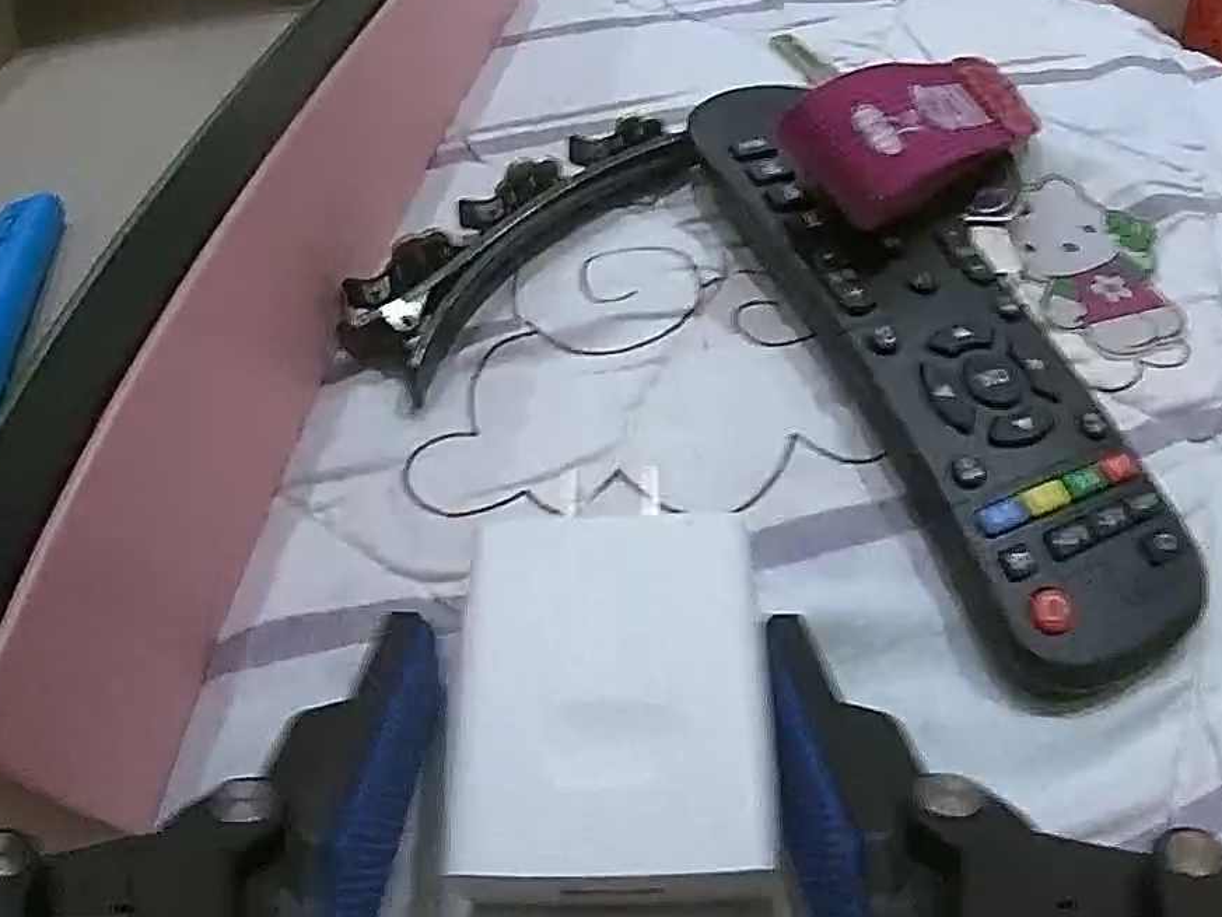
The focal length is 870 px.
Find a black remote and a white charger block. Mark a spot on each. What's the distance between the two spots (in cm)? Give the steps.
Black remote: pixel (1067, 559), depth: about 11.7 cm
White charger block: pixel (608, 697), depth: about 10.0 cm
Difference in the image plane: about 7.2 cm
Depth difference = 11.7 - 10.0 = 1.7 cm
Distance = sqrt(difference in the image plane^2 + depth difference^2) = sqrt(7.2^2 + 1.7^2) = 7.4 cm
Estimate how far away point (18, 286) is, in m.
0.169
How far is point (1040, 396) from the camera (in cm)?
13.6
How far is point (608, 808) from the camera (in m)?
0.091
